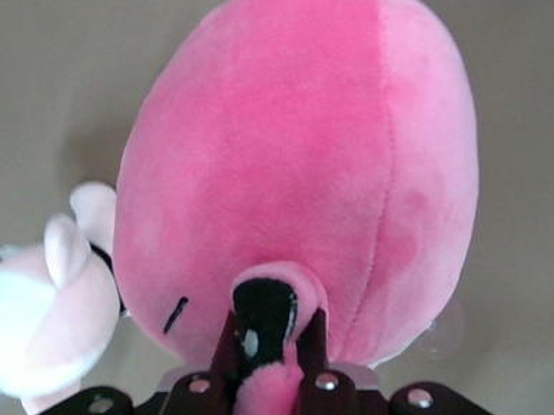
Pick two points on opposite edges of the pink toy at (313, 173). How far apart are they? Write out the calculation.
Physical size ~ 15.3 cm
Edges: (155, 340), (448, 33)
Size in the image = sqrt((448 - 155)**2 + (340 - 33)**2) = 424 px
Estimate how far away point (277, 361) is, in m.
0.13
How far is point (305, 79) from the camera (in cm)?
19.1
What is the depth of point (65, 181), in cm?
49.6
